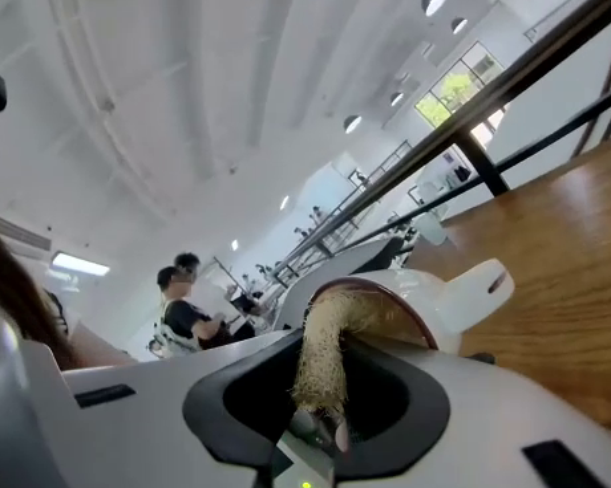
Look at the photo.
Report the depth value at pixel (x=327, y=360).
about 8.7 centimetres
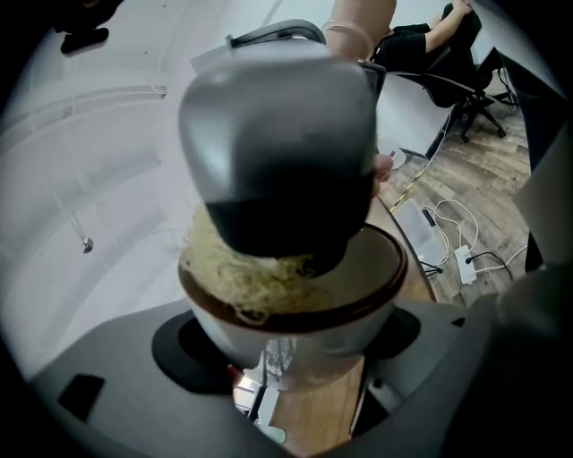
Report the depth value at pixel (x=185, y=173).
about 189.3 centimetres
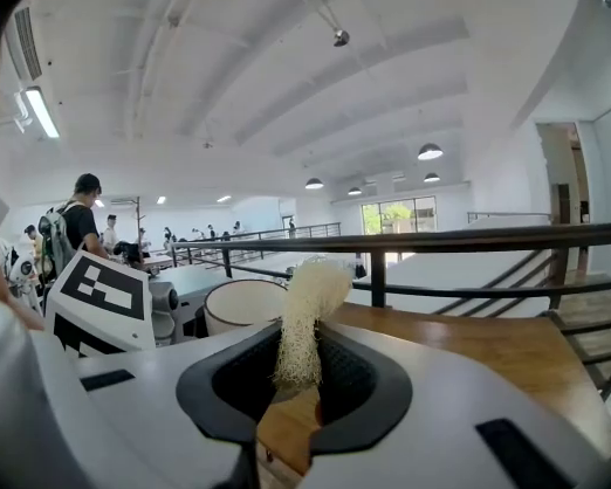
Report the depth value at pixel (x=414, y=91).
about 254.9 centimetres
